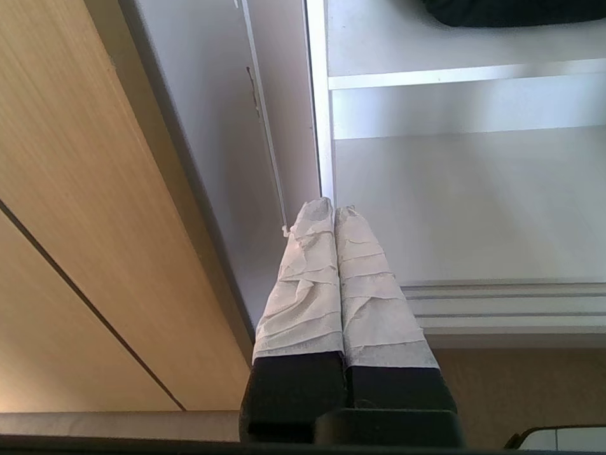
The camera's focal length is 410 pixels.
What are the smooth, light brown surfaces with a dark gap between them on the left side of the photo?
They are wood-finish panels that look like cupboard fronts.
Check whether the distance from the camera to the light wooden door at pixel 10,221 exceeds 0.5 m. True or false?
False.
distance from camera to the surface at 421,107, in metres?
Depth: 1.071 m.
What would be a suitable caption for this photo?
A robot gripper with tape-wrapped fingers points towards a pale, nearly empty set of shelves.
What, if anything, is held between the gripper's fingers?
Nothing that can be seen
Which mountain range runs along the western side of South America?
The Andes run along the western side of South America.
Which has the larger depth value, the surface at 146,430 or the surface at 3,284?
The surface at 146,430 is farther.
